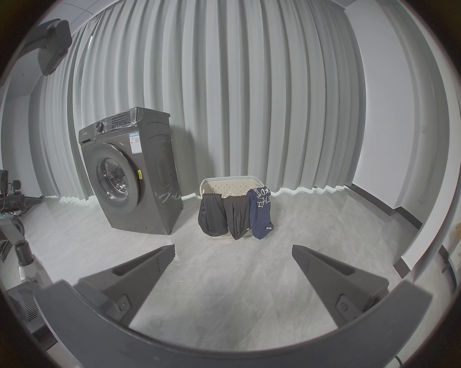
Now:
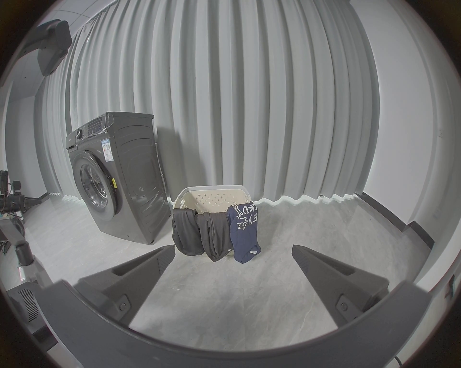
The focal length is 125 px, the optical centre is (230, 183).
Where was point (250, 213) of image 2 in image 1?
[266, 194]
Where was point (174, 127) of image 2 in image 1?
[185, 126]
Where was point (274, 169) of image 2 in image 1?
[274, 164]
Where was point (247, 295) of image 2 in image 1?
[267, 266]
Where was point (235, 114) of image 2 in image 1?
[242, 116]
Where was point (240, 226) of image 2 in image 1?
[259, 205]
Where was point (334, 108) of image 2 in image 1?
[325, 110]
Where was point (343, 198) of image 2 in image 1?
[334, 189]
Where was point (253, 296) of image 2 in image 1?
[272, 267]
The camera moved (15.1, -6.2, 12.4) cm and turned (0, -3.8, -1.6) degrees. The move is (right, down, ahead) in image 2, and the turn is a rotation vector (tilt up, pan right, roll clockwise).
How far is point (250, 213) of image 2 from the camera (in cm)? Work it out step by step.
Same point in image 1: (266, 194)
Lens distortion: small
Corrected for the turn = (266, 194) rotated by (0, 3.8, 1.6) degrees = (275, 195)
Shift in x = 275 - 250 = 25 px
Pixels from centre = 275 - 230 = 45 px
Depth = (focal length * move right - pixels from centre * move ahead) / shift = (125 * 15.1 - 45 * 12.4) / 25 = (1887.5 - 558) / 25 = 1329.5 / 25 = 53.2 cm
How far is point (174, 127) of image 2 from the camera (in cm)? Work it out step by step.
Same point in image 1: (185, 126)
Lens distortion: too large to triangulate
Estimated depth: about 97.4 cm
